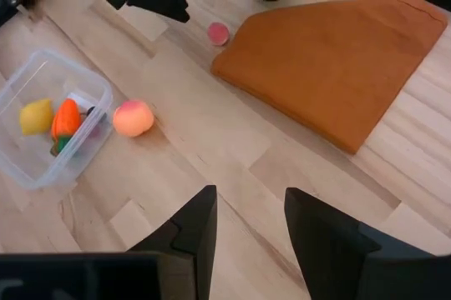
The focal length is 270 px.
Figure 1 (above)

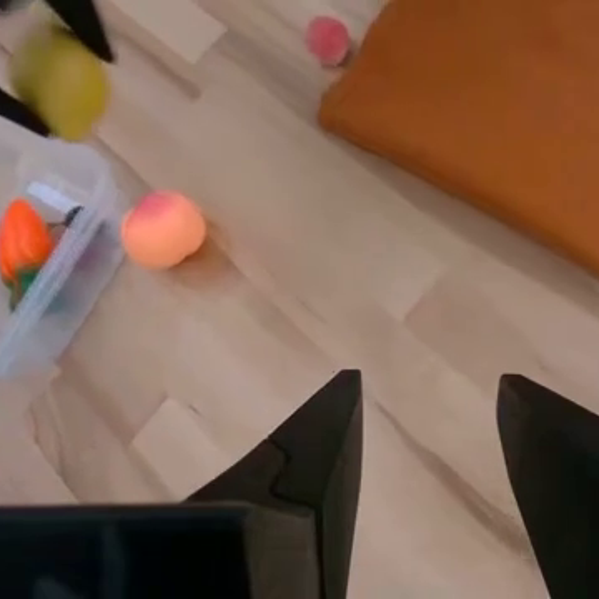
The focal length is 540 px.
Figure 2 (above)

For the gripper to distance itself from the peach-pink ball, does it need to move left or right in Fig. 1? right
